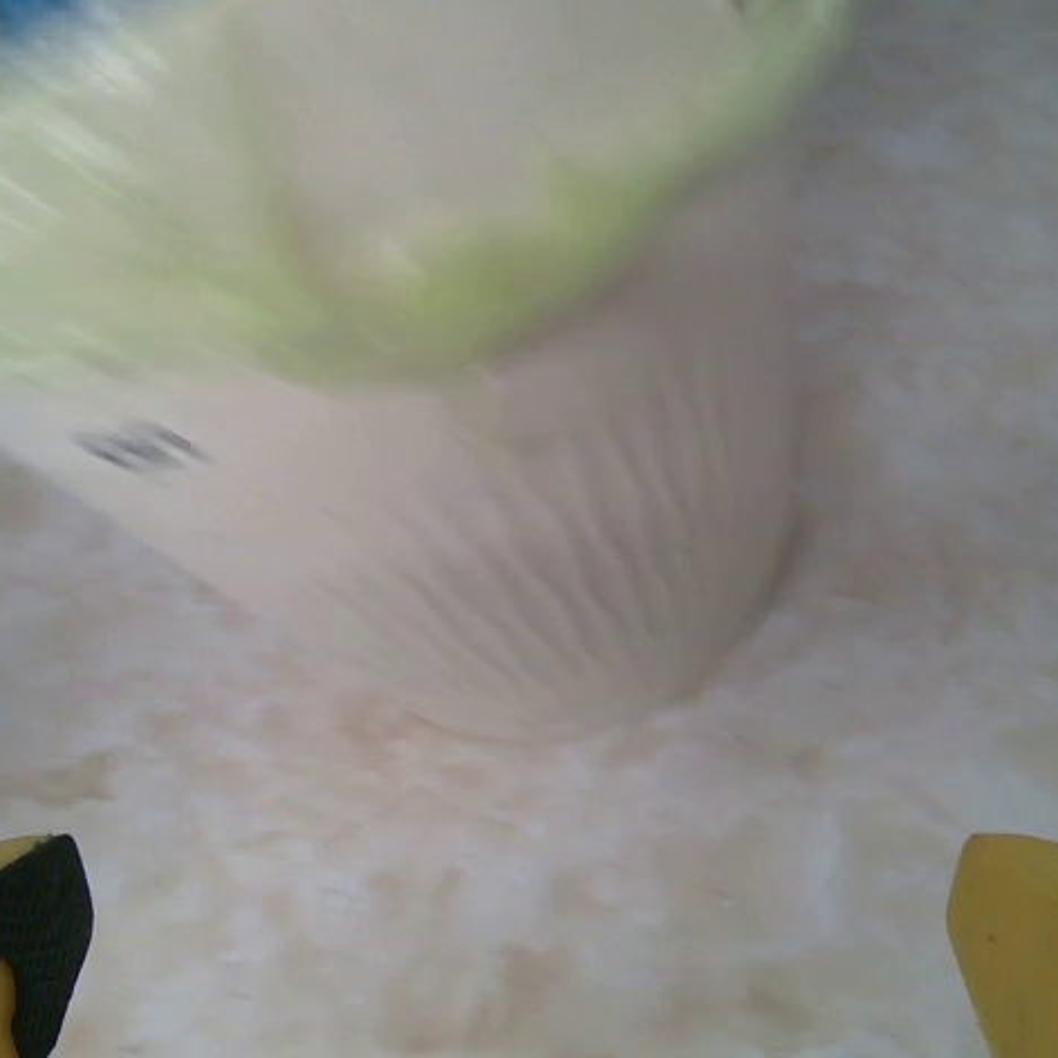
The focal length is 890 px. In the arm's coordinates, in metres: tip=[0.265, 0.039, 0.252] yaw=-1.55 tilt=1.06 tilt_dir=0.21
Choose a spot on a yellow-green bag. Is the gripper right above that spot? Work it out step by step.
Yellow-green bag: at (245, 247)
Where the gripper would land: (760, 1041)
Gap right in the image ~ -0.028 m
Gap up in the image ~ 0.080 m
Image right, in the arm's axes = (cos(yaw), sin(yaw)) = (cos(-1.55), sin(-1.55)) = (0.021, -1.000)
Image up, in the arm's axes = (-sin(yaw), cos(yaw)) = (1.000, 0.021)
Move = gap right * image right + gap up * image up = -0.028 * (0.021, -1.000) + 0.080 * (1.000, 0.021) = (0.079, 0.030) m
Goal = tip + move = (0.265, 0.039) + (0.079, 0.030) = (0.344, 0.069) m
Distance to move = sqrt(0.079**2 + 0.030**2) = 0.085 m
Lined up (within 0.02 m)? 0.085 >= 0.02, so no
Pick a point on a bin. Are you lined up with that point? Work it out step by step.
Bin: at (559, 516)
Where the gripper would land: (760, 1041)
Gap right in the image ~ -0.015 m
Gap up in the image ~ 0.102 m
Image right, in the arm's axes = (cos(yaw), sin(yaw)) = (cos(-1.55), sin(-1.55)) = (0.021, -1.000)
Image up, in the arm's axes = (-sin(yaw), cos(yaw)) = (1.000, 0.021)
Move = gap right * image right + gap up * image up = -0.015 * (0.021, -1.000) + 0.102 * (1.000, 0.021) = (0.102, 0.017) m
Goal = tip + move = (0.265, 0.039) + (0.102, 0.017) = (0.367, 0.056) m
Distance to move = sqrt(0.102**2 + 0.017**2) = 0.103 m
Lined up (within 0.02 m)? 0.103 >= 0.02, so no
